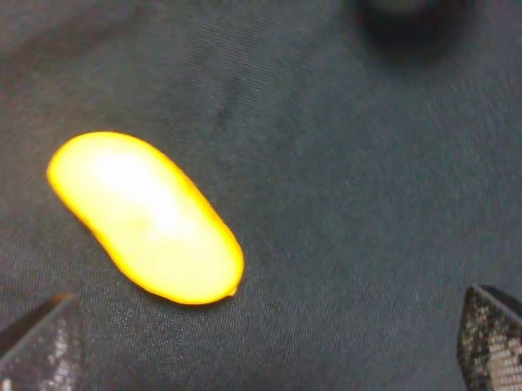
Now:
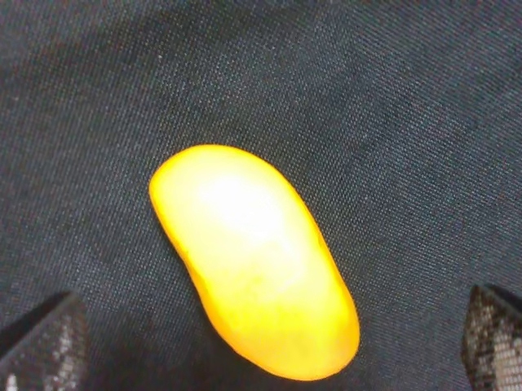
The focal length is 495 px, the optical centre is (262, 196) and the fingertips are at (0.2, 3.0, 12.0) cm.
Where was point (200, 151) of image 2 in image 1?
[81, 139]
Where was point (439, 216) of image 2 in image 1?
[297, 160]
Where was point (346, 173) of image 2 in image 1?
[213, 140]
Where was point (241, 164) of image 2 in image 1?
[114, 141]
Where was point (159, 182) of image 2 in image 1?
[54, 169]
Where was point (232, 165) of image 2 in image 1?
[107, 144]
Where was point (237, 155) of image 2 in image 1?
[112, 136]
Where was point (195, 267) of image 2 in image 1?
[99, 231]
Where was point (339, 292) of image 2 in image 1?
[214, 224]
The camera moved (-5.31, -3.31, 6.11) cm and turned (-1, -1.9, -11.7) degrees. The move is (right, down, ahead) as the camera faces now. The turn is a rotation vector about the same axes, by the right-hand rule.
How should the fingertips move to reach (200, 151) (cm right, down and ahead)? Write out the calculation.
Same point in image 1: (81, 139)
Lens distortion: small
Corrected for the turn = (81, 139) rotated by (1, 1.9, 11.7) degrees = (115, 97)
Parallax in x = 115 − 200 = -85 px
Pixels from centre = 115 − 262 = -147 px
Depth = (focal length × move right − pixels from centre × move ahead) / parallax = (495 × (-5.31) − (-147) × 6.11) / (-85) = (-2628.45 − (-898.17)) / (-85) = -1730.28 / (-85) = 20.4 cm
Right of the camera = (x − centre x) × depth / focal length = (200 − 262) × 20.4 / 495 = -2.6 cm
Down from the camera = (y − centre y) × depth / focal length = (151 − 196) × 20.4 / 495 = -1.9 cm
Offset = (right, down, depth) − fingertips = (-2.6, -1.9, 20.4) − (0.2, 3.0, 12.0) = (-2.8, -4.9, 8.4) cm
Between the fingers? no
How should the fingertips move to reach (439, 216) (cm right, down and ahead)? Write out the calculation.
Same point in image 1: (297, 160)
Lens distortion: small
Corrected for the turn = (297, 160) rotated by (1, 1.9, 11.7) degrees = (321, 161)
Parallax in x = 321 − 439 = -118 px
Pixels from centre = 321 − 262 = 59 px
Depth = (focal length × move right − pixels from centre × move ahead) / parallax = (495 × (-5.31) − 59 × 6.11) / (-118) = (-2628.45 − 360.49) / (-118) = -2988.94 / (-118) = 25.3 cm
Right of the camera = (x − centre x) × depth / focal length = (439 − 262) × 25.3 / 495 = 9.0 cm
Down from the camera = (y − centre y) × depth / focal length = (216 − 196) × 25.3 / 495 = 1.0 cm
Offset = (right, down, depth) − fingertips = (9.0, 1.0, 25.3) − (0.2, 3.0, 12.0) = (8.8, -2.0, 13.3) cm
Between the fingers? no
